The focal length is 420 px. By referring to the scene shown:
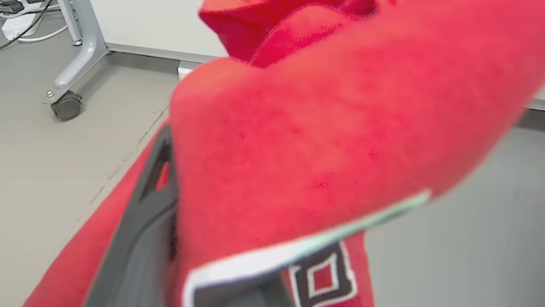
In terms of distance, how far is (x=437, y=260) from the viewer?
61.2 cm

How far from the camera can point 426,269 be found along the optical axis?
0.60 metres

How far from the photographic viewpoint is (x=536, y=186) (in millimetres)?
690

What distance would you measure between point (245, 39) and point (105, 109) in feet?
2.64

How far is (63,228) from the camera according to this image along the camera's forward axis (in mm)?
648

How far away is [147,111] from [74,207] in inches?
9.89

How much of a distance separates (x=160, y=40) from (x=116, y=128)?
0.670 feet

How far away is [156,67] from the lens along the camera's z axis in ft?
3.05

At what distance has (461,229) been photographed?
2.114 feet

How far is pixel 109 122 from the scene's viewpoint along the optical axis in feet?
2.68

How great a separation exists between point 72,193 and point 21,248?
0.12 meters

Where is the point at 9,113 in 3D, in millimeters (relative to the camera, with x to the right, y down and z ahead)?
(-586, -84, 846)

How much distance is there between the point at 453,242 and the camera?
630 mm

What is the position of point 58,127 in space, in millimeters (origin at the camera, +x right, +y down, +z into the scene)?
(-444, -51, 813)

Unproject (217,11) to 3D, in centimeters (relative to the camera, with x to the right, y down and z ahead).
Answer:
(-1.5, -4.0, 11.6)

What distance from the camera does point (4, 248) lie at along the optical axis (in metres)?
0.63
